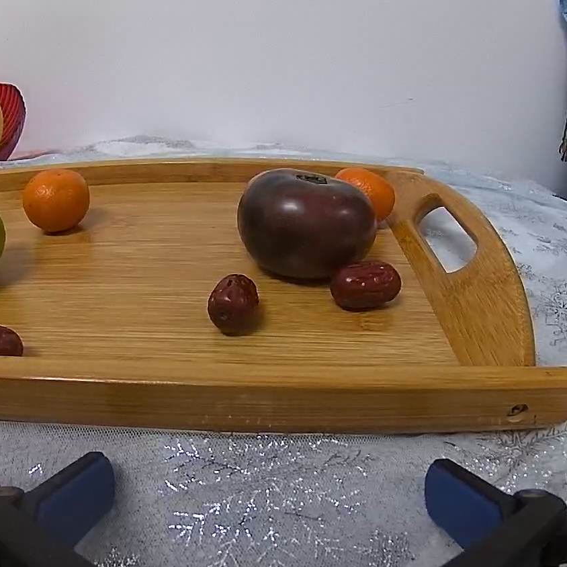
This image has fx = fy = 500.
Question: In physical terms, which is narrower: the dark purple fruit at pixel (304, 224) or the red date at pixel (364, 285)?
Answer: red date

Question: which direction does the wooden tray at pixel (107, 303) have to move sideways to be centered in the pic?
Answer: right

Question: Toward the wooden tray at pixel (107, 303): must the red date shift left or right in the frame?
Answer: left

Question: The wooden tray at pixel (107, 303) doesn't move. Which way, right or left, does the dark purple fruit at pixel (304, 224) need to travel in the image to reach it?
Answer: left

